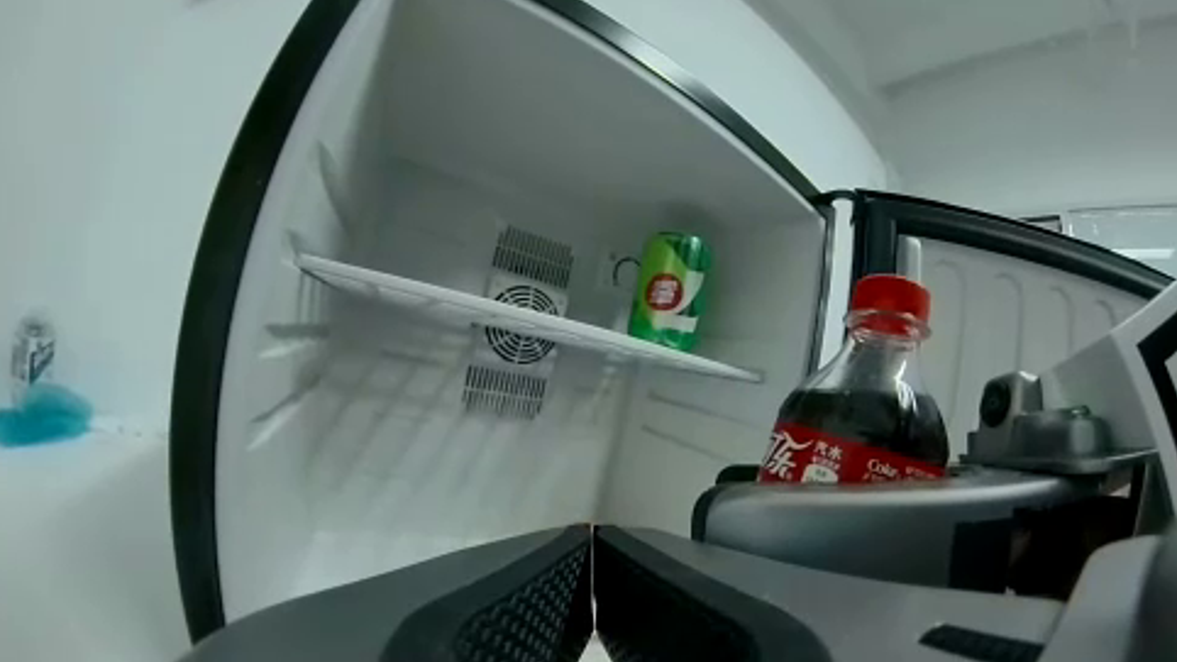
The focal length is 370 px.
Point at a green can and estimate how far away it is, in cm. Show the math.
Pixel: (672, 284)
Edge pixels: (637, 282), (704, 296)
Apparent size = sqrt((704 - 637)^2 + (296 - 282)^2) = 68 px
Real size ≈ 6.1 cm
Distance = focal length * real size / apparent size = 370 * 6.1 / 68 = 33.2 cm
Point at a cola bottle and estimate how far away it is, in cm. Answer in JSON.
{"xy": [863, 418], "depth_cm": 10.2}
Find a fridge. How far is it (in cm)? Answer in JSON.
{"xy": [411, 372], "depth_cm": 32.8}
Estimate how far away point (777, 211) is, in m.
0.306
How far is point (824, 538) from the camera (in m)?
0.070
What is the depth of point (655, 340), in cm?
31.9
